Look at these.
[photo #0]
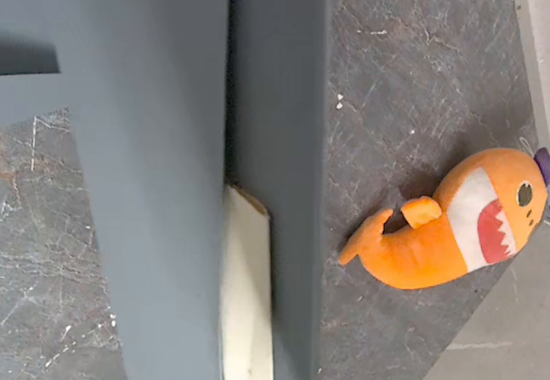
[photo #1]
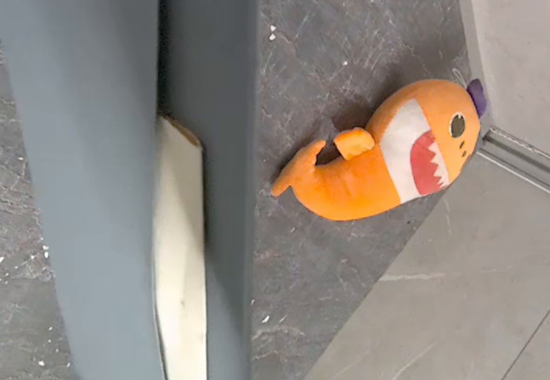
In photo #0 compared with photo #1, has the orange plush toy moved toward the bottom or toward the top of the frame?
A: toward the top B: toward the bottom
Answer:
B
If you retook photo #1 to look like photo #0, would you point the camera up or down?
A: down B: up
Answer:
B
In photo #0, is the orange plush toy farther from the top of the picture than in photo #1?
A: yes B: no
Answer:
A
